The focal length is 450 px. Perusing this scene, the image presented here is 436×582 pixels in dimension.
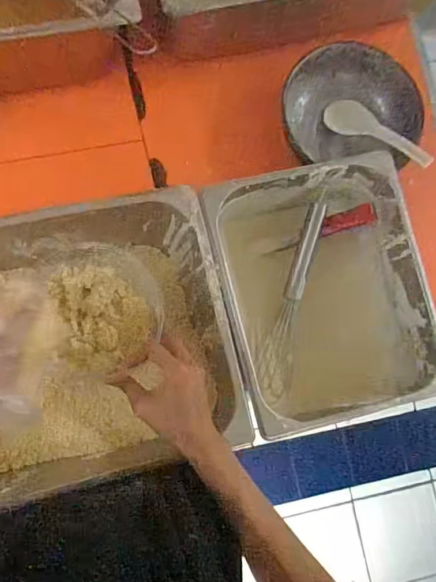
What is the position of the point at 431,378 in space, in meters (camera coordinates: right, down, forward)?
(0.269, 0.115, 0.596)

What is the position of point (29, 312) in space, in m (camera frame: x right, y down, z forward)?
(-0.171, 0.020, 0.391)

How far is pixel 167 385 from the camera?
473mm

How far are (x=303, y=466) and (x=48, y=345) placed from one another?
1.302 meters

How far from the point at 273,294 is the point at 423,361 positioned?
21.2 centimetres

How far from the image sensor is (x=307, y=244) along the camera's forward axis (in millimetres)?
647

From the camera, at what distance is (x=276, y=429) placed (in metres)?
0.526

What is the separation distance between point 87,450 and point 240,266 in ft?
1.118

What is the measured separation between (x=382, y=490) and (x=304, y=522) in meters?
0.360

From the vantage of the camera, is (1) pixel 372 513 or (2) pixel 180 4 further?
(1) pixel 372 513

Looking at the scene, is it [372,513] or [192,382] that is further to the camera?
[372,513]

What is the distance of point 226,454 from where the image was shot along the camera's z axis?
1.536ft

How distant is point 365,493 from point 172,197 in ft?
5.403

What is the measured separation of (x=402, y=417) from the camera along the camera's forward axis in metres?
1.623

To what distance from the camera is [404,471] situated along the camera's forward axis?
5.082 feet

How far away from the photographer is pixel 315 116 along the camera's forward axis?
800 mm

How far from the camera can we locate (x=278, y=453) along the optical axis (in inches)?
60.97

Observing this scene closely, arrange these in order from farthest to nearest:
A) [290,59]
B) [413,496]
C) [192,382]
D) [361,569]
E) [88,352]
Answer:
[413,496]
[361,569]
[290,59]
[88,352]
[192,382]

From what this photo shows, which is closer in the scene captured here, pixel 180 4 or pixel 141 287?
pixel 141 287

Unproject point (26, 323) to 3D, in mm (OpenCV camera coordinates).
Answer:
(-174, 30, 391)

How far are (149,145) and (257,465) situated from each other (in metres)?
1.201

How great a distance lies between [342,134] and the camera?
80.4 cm

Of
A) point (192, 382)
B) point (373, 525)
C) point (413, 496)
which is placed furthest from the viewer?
point (373, 525)
